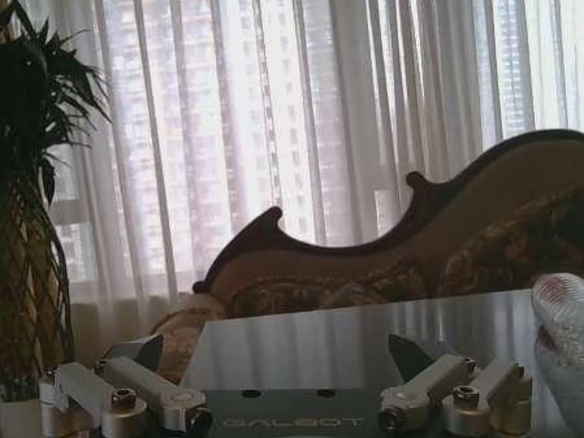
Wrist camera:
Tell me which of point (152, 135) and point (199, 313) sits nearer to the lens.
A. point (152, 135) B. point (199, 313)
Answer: B
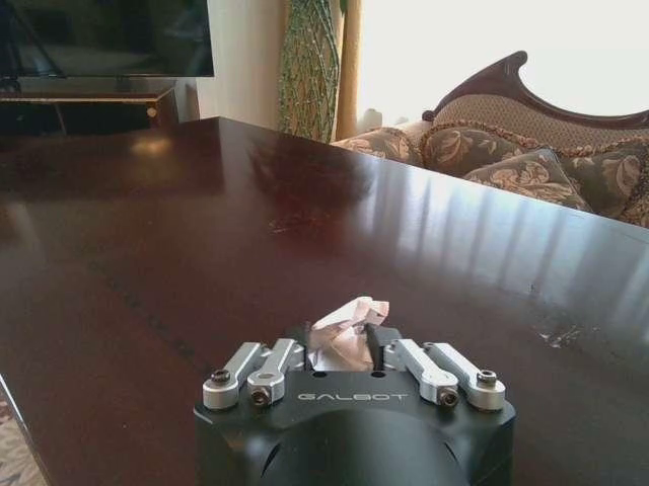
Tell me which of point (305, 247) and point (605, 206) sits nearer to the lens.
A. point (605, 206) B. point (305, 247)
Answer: B
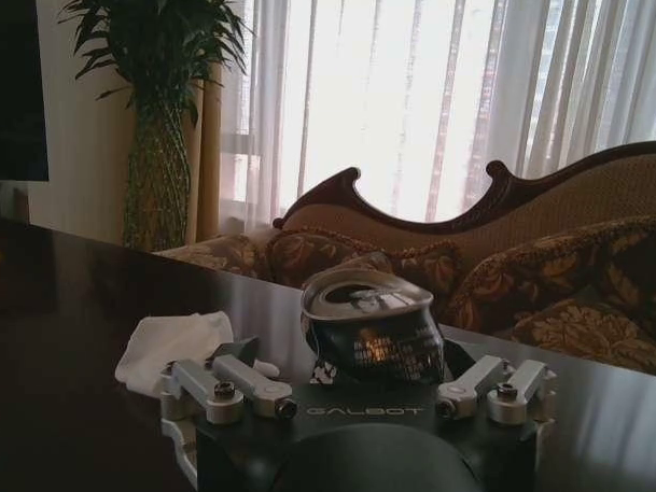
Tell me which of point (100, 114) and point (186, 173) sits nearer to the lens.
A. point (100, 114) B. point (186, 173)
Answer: B
